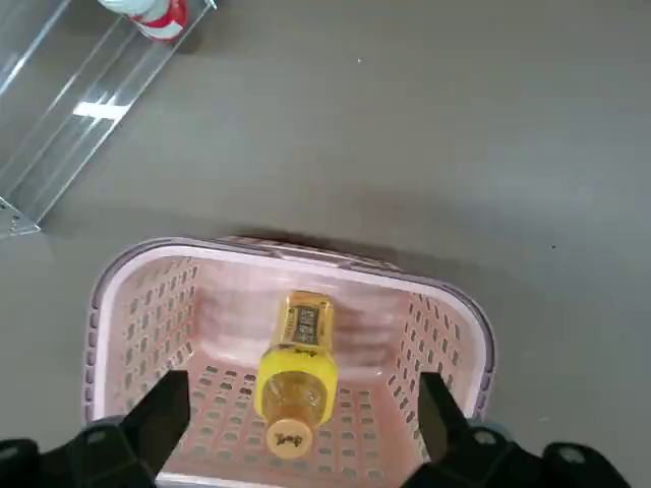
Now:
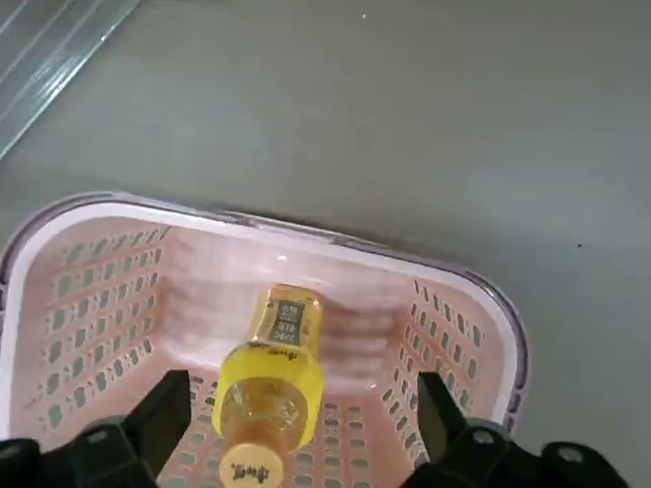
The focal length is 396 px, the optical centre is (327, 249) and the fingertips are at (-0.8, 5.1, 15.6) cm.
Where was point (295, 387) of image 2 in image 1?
[316, 378]
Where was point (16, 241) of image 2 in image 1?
[104, 276]
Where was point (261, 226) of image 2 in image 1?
[283, 256]
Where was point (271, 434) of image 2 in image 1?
[300, 413]
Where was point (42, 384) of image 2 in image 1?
[122, 382]
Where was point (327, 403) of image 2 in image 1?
[341, 388]
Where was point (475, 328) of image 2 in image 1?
[456, 327]
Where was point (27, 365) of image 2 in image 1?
[113, 368]
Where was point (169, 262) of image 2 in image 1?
[203, 277]
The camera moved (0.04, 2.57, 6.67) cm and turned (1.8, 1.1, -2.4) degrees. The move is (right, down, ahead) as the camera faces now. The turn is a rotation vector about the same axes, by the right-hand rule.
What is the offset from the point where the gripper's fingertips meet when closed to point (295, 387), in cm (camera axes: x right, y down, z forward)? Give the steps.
Match in image 1: (316, 378)
Lens distortion: small
With the camera's turn undone = (316, 378) rotated by (-1.8, -1.1, 2.4) degrees = (303, 391)
Shift in x = 303 − 295 = 8 px, too small to triangulate
Estimated depth ≈ 21.5 cm
Right of the camera = (x − centre x) × depth / focal length = (295 − 327) × 21.5 / 396 = -1.7 cm
Down from the camera = (y − centre y) × depth / focal length = (387 − 249) × 21.5 / 396 = 7.5 cm
Offset = (right, down, depth) − fingertips = (-1.7, 7.5, 21.5) − (-0.8, 5.1, 15.6) = (-0.9, 2.4, 5.9) cm
Between the fingers? no
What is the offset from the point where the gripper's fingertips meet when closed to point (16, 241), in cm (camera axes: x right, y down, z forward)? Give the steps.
Match in image 1: (104, 276)
Lens distortion: small
With the camera's turn undone = (104, 276) rotated by (-1.8, -1.1, 2.4) degrees = (92, 279)
Shift in x = 92 − 16 = 76 px
Pixels from centre = 92 − 327 = -235 px
Depth = (focal length × move right − pixels from centre × move ahead) / shift = (396 × 0.04 − (-235) × 6.67) / 76 = (15.84 − (-1567.45)) / 76 = 1583.29 / 76 = 20.8 cm
Right of the camera ≈ -16.5 cm
Down from the camera ≈ -0.4 cm
Offset = (right, down, depth) − fingertips = (-16.5, -0.4, 20.8) − (-0.8, 5.1, 15.6) = (-15.7, -5.5, 5.2) cm
Between the fingers? no
